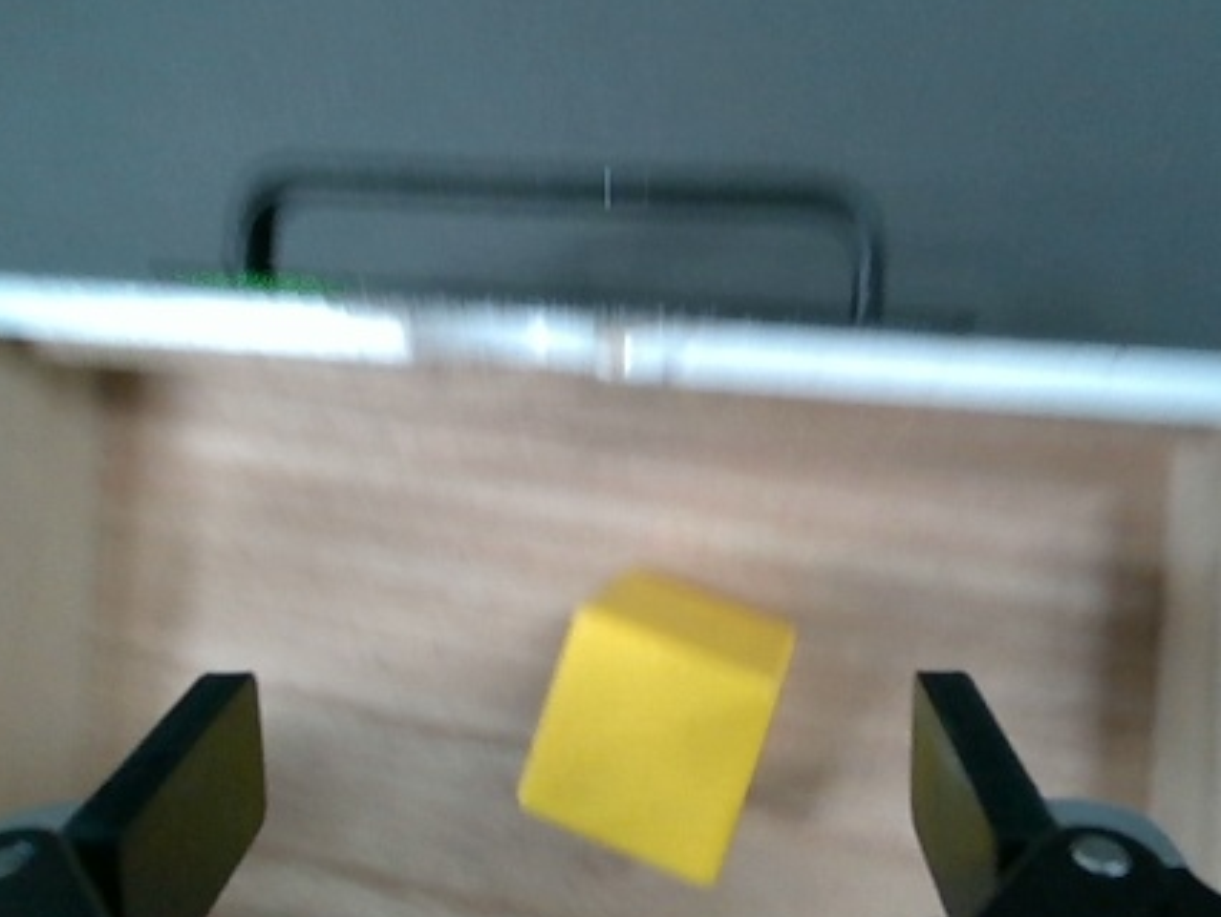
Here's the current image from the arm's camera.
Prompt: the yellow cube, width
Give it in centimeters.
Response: 4.6 centimeters

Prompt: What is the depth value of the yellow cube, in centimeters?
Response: It's 23.1 centimeters away.

